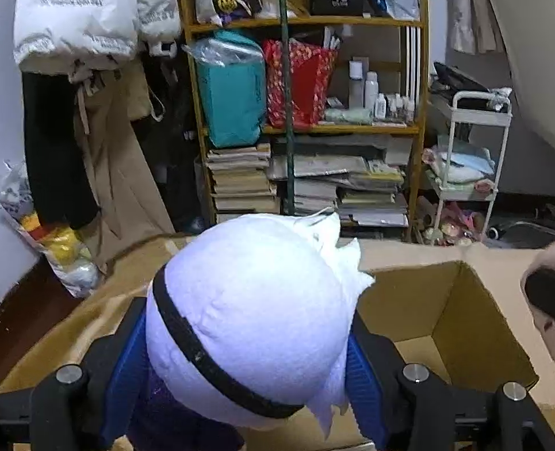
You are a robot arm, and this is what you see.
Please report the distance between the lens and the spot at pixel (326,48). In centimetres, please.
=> Approximately 90.4 cm.
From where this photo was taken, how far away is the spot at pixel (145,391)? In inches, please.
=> 3.5 in from the camera.
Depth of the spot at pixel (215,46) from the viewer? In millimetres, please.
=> 870 mm or so.
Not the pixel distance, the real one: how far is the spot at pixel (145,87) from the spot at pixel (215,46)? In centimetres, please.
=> Just about 25.5 cm.
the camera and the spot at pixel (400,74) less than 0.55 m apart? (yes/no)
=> no
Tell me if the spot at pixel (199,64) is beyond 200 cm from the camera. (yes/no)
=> no
